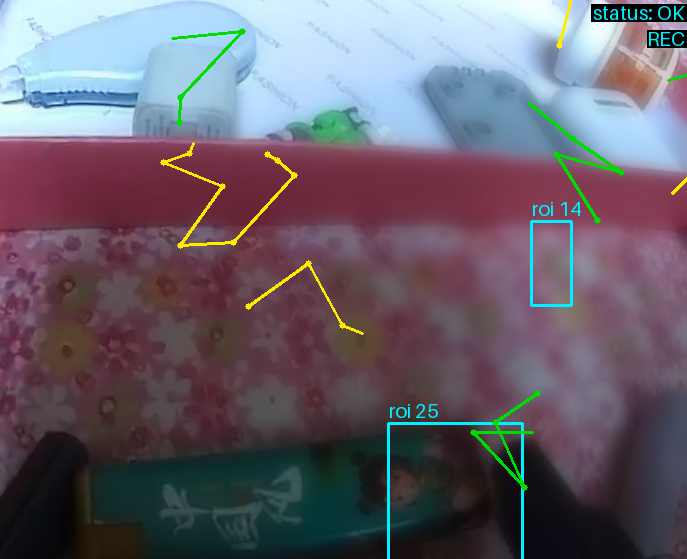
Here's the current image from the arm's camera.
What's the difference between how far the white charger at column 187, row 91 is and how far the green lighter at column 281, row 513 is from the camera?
Approximately 4.4 centimeters
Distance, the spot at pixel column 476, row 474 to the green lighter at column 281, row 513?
Approximately 3.9 centimeters
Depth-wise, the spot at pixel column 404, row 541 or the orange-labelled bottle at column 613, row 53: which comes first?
The spot at pixel column 404, row 541
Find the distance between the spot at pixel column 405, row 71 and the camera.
Approximately 22.0 centimeters
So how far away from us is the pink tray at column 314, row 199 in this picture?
Approximately 15.5 centimeters
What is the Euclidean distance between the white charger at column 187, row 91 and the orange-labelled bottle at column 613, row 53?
Approximately 16.8 centimeters
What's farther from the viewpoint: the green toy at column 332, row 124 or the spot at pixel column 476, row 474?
The green toy at column 332, row 124
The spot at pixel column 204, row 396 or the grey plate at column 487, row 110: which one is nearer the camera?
The spot at pixel column 204, row 396
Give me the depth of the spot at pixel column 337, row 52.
Approximately 21.6 centimeters
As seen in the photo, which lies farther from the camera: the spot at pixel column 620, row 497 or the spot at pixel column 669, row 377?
The spot at pixel column 669, row 377
